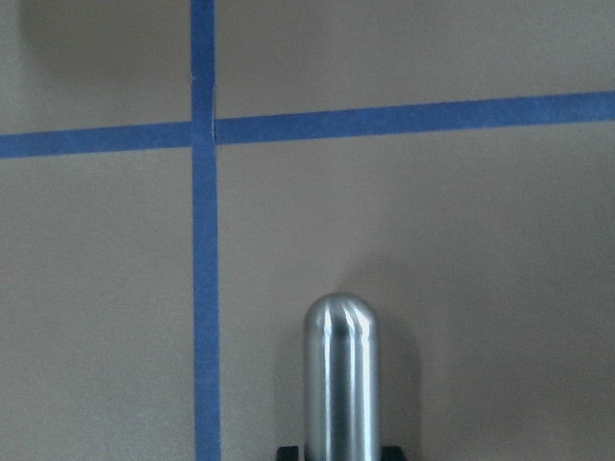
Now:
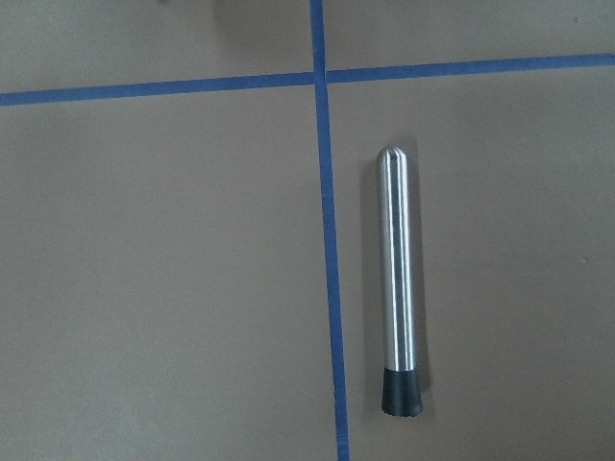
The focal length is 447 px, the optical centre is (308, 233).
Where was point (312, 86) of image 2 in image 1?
[187, 151]
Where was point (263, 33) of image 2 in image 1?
[101, 47]
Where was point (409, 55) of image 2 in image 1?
[395, 84]
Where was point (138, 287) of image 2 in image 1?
out of view
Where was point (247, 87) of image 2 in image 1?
[65, 153]
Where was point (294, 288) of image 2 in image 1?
out of view
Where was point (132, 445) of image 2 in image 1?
out of view
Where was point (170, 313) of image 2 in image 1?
out of view
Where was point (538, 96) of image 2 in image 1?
out of view
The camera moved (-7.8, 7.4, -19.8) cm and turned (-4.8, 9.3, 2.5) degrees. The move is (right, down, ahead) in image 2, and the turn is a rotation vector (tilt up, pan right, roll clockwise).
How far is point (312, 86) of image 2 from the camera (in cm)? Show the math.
Match in image 1: (187, 151)
Lens distortion: small
Corrected for the turn = (187, 151) rotated by (4.8, -9.3, -2.5) degrees = (97, 113)
Shift in x = 97 - 312 = -215 px
Pixels from centre = 97 - 308 = -211 px
Depth = (focal length · move right - pixels from centre · move ahead) / shift = (447 · (-7.8) - (-211) · (-19.8)) / (-215) = (-3486.6 - 4177.8) / (-215) = -7664.4 / (-215) = 35.6 cm
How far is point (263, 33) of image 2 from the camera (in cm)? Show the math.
Match in image 1: (101, 47)
Lens distortion: small
Corrected for the turn = (101, 47) rotated by (4.8, -9.3, -2.5) degrees = (-17, -8)
Shift in x = -17 - 263 = -280 px
Pixels from centre = -17 - 308 = -325 px
Depth = (focal length · move right - pixels from centre · move ahead) / shift = (447 · (-7.8) - (-325) · (-19.8)) / (-280) = (-3486.6 - 6435) / (-280) = -9921.6 / (-280) = 35.4 cm
